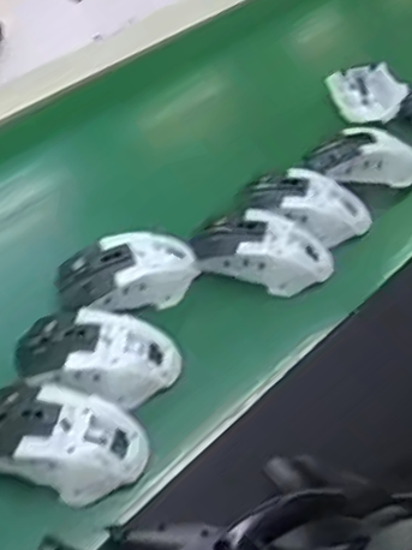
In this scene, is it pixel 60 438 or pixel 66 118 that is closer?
pixel 60 438

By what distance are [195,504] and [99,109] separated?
187.9cm

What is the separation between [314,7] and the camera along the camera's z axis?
1.881 metres

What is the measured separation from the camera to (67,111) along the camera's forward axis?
2457 mm

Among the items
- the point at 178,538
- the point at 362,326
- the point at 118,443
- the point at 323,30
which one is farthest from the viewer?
the point at 323,30

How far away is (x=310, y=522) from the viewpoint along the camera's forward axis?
18.24 inches

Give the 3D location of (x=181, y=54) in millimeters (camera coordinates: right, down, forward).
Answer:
(-74, -674, 2239)

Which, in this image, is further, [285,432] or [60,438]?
[285,432]

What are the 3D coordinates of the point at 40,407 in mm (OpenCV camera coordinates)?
(-109, 84, 509)

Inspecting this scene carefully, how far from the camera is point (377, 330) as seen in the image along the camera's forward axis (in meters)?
0.723

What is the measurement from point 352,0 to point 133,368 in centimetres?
150.2

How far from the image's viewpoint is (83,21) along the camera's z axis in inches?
41.69

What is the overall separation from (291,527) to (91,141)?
7.318ft

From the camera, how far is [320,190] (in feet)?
2.191

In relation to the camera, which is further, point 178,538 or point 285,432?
point 285,432

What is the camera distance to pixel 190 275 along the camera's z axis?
61.8 cm

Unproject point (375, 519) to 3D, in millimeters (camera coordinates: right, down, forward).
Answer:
(98, 139, 467)

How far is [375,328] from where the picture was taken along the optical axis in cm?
72.3

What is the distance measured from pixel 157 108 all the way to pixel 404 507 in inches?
81.86

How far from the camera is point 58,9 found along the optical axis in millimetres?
1049

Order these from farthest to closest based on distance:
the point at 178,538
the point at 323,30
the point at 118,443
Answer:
the point at 323,30 → the point at 118,443 → the point at 178,538

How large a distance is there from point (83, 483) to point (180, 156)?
6.943 feet

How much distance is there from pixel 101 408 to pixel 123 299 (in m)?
0.104
